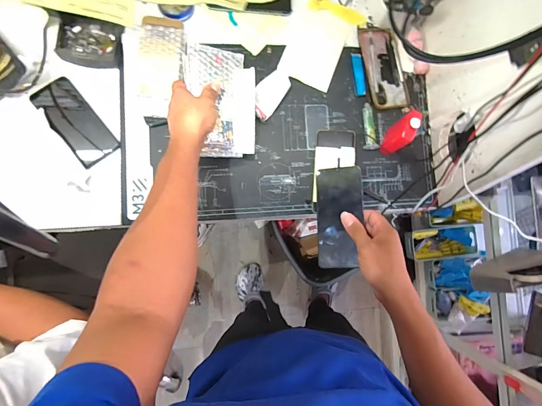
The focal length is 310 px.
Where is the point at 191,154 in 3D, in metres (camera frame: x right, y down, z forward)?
(-0.108, -0.068, 0.446)

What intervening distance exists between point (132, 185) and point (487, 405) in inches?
24.04

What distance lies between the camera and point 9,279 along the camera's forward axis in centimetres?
73.6

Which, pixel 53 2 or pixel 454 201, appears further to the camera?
pixel 454 201

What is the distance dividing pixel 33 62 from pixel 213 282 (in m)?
0.956

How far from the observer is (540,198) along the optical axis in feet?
2.570

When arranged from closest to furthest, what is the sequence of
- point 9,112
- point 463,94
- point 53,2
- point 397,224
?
point 53,2
point 463,94
point 9,112
point 397,224

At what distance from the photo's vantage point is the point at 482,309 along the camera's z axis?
37.37 inches

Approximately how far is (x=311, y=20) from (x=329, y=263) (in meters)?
0.479

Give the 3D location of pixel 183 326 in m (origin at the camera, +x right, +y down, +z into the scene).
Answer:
(-0.343, 0.493, 1.294)

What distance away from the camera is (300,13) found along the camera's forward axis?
2.026 ft

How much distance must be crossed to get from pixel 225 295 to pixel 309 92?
38.31 inches

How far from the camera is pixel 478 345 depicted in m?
0.979

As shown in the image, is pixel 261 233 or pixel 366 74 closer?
pixel 366 74

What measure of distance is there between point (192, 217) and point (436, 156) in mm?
474

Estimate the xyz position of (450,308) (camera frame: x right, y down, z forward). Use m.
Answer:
(0.582, 0.339, 0.951)

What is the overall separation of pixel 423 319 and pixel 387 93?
0.429m

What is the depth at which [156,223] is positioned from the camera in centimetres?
38.4

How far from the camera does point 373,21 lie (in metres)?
0.611

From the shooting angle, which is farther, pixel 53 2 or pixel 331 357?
pixel 331 357

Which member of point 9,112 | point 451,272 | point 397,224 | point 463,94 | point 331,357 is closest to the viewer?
point 331,357

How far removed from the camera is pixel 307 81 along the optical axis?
603 mm

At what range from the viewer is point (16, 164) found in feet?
1.934
